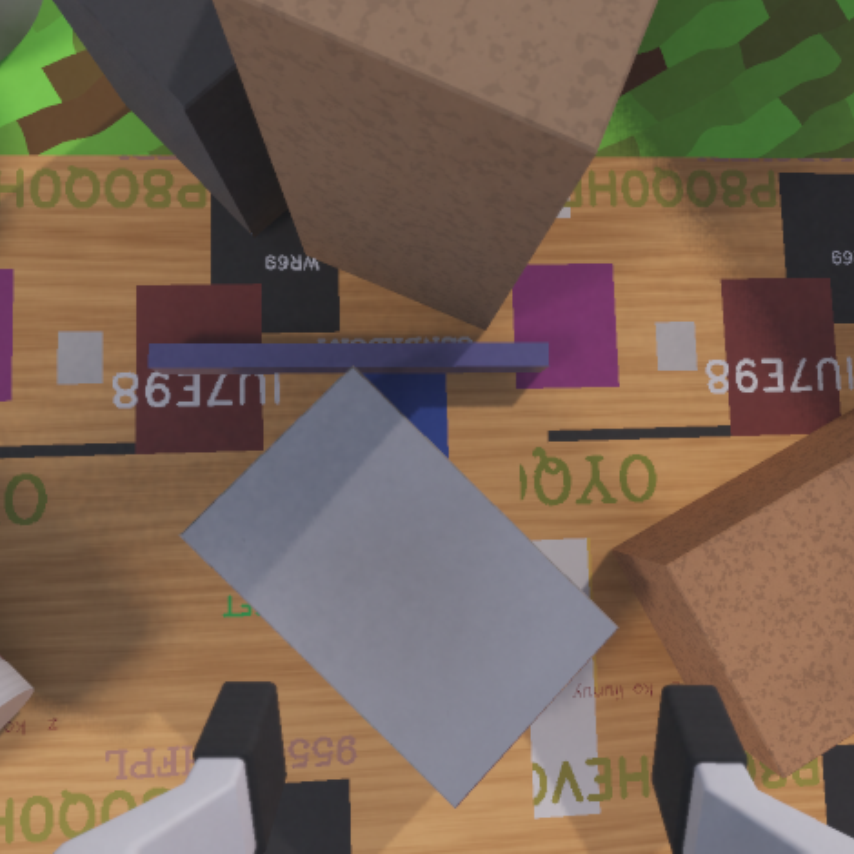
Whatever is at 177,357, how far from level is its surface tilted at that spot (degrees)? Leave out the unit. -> 1
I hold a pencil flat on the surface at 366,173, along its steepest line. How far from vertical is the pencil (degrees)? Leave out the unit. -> 0
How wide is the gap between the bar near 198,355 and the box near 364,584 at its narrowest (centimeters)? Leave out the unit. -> 0.5
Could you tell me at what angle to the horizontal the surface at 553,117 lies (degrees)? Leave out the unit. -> 1
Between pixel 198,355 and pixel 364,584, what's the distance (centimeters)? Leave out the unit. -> 11.8
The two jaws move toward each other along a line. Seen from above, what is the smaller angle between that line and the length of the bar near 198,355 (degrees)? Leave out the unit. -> 1
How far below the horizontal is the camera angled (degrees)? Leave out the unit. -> 85
